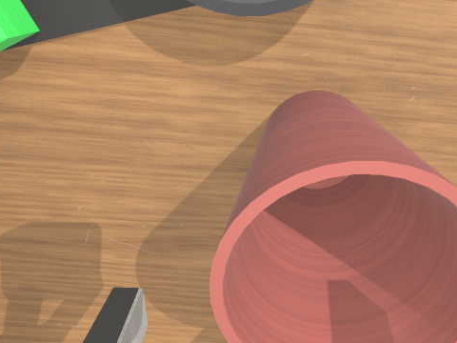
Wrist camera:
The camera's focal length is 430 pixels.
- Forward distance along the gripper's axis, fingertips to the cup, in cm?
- 6.4 centimeters
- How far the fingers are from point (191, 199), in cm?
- 11.8 centimeters
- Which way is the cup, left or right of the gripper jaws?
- Right
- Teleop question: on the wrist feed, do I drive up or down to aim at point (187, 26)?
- Up
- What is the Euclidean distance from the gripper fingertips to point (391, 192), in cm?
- 7.4 centimeters
